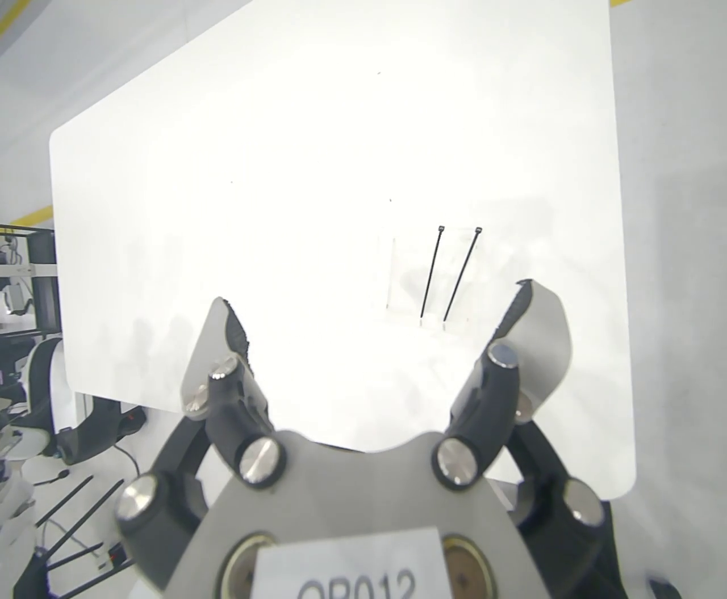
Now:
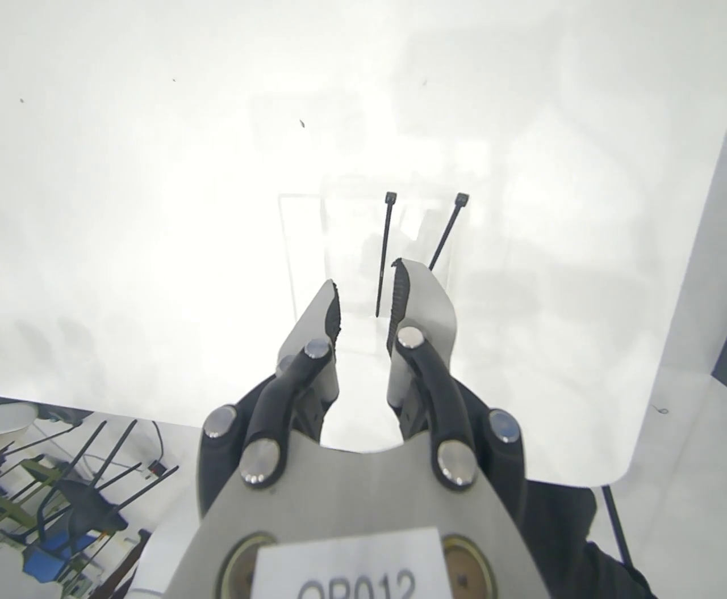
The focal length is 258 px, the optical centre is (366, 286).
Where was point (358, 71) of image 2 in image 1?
[424, 176]
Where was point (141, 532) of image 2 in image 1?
out of view
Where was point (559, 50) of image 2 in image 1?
[526, 173]
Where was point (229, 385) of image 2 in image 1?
[289, 379]
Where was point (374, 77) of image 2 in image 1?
[432, 179]
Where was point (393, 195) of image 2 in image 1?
[442, 227]
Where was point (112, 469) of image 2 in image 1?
[68, 546]
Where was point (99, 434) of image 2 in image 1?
[76, 494]
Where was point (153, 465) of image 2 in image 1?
[114, 548]
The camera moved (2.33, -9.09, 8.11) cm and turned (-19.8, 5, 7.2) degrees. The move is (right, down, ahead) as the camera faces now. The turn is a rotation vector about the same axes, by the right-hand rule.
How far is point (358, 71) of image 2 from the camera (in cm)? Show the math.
Match in image 1: (424, 176)
Lens distortion: small
Corrected for the turn = (424, 176) rotated by (19.8, -5, -7.2) degrees = (388, 42)
Disparity in x = 388 − 358 = 30 px
Pixels from centre = 388 − 366 = 22 px
Depth = (focal length × move right − pixels from centre × move ahead) ÷ disparity = (258 × 2.33 − 22 × 8.11) ÷ 30 = (601.14 − 178.42) ÷ 30 = 422.72 ÷ 30 = 14.1 cm
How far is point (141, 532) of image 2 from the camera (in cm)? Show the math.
Match in image 1: out of view, so can't triangulate
Depth by eye ≈ 328.3 cm
